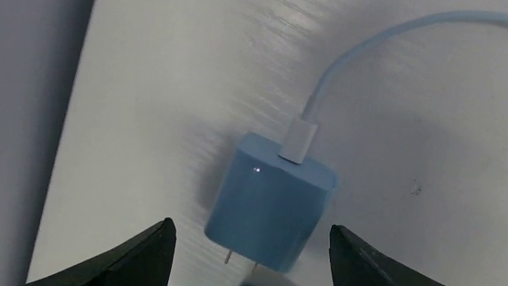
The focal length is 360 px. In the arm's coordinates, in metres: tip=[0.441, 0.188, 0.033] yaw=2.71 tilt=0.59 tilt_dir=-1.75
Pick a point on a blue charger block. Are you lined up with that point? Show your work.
Blue charger block: pixel (273, 199)
Going straight down, the gripper lands at: (251, 231)
Gap right in the image ≈ 0.011 m
Gap up in the image ≈ 0.018 m
Image right, in the arm's axes = (cos(yaw), sin(yaw)) = (cos(2.71), sin(2.71)) = (-0.908, 0.418)
Image up, in the arm's axes = (-sin(yaw), cos(yaw)) = (-0.418, -0.908)
Move = gap right × image right + gap up × image up = 0.011 × (-0.908, 0.418) + 0.018 × (-0.418, -0.908) = (-0.018, -0.012) m
Goal = tip + move = (0.441, 0.188) + (-0.018, -0.012) = (0.423, 0.176) m
Distance to move = √((-0.018)² + (-0.012)²) = 0.022 m
Lined up (within 0.02 m)? 0.022 ≥ 0.02, so no
